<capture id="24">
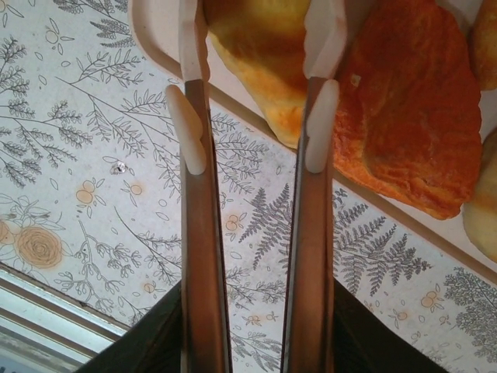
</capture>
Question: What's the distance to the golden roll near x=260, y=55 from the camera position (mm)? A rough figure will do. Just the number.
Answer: 133

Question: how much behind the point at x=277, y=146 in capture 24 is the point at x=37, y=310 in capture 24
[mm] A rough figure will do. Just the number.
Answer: 48

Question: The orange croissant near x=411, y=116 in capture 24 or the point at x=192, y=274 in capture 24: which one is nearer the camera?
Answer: point at x=192, y=274 in capture 24

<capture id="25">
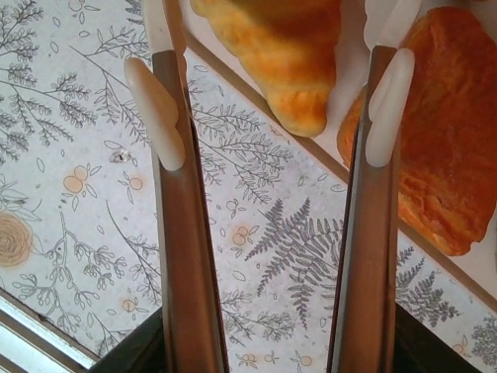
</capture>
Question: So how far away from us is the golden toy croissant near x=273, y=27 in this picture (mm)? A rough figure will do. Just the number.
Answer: 193

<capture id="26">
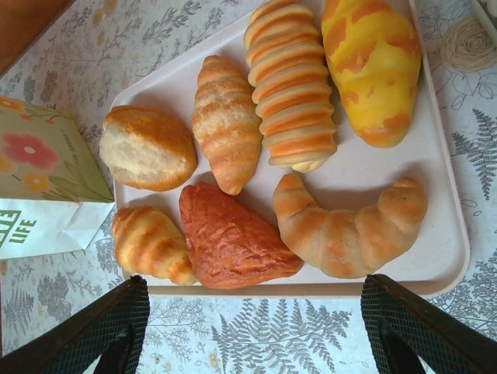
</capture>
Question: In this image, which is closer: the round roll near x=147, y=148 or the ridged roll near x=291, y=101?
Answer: ridged roll

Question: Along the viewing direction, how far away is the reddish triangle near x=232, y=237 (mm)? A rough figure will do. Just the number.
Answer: 257

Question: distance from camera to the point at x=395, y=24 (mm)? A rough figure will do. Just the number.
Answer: 199

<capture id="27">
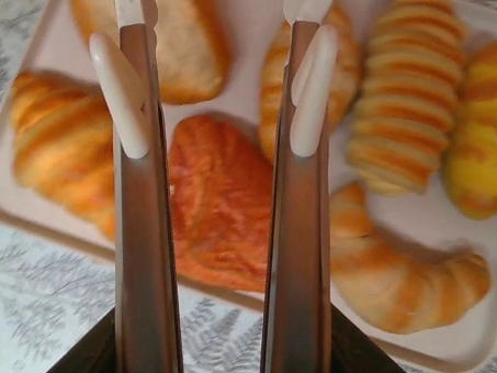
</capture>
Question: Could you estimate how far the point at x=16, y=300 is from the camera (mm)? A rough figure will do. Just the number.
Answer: 288

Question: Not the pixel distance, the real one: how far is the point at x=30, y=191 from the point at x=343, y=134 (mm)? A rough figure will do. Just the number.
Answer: 232

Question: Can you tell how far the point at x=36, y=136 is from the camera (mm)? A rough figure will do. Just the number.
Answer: 257

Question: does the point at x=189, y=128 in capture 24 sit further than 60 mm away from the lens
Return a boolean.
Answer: true

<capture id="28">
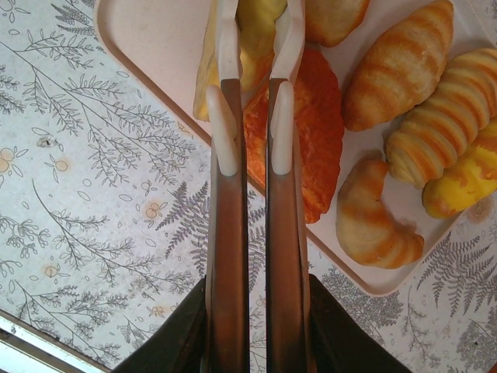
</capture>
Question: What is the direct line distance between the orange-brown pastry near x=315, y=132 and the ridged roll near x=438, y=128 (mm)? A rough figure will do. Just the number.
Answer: 123

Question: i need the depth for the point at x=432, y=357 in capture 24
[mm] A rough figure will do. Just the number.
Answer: 275

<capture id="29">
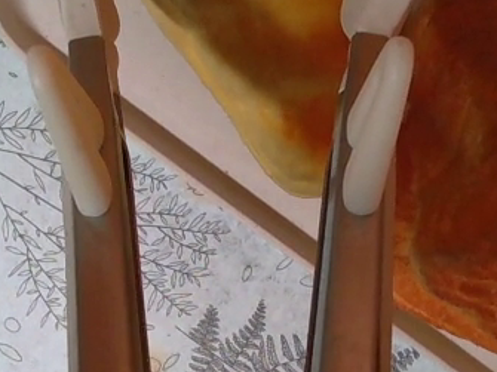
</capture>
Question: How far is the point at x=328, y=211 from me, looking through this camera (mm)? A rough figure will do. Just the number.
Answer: 81

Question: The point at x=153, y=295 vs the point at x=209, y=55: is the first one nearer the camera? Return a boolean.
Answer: false

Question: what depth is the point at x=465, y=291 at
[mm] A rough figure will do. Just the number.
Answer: 179

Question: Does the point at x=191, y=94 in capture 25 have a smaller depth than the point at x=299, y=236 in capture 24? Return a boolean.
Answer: false

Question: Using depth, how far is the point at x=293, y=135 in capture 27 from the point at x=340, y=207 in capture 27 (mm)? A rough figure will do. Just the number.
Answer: 219

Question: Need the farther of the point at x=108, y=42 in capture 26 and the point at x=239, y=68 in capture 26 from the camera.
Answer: point at x=108, y=42 in capture 26

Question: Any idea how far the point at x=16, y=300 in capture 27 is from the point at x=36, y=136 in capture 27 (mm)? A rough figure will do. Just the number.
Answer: 120

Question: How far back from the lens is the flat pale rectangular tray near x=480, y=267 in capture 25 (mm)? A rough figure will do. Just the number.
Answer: 255

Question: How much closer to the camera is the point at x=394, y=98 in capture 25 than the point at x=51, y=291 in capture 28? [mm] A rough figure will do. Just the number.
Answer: 168

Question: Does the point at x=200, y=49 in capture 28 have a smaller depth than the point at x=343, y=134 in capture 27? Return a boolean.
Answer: true

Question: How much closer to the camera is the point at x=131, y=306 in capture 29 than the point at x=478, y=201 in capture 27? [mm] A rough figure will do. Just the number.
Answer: 220

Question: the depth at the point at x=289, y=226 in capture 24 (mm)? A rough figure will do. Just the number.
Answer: 237

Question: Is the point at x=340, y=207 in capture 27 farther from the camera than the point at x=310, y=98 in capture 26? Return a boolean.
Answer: true

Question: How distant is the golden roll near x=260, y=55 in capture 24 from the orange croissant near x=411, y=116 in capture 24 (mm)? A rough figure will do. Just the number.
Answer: 92

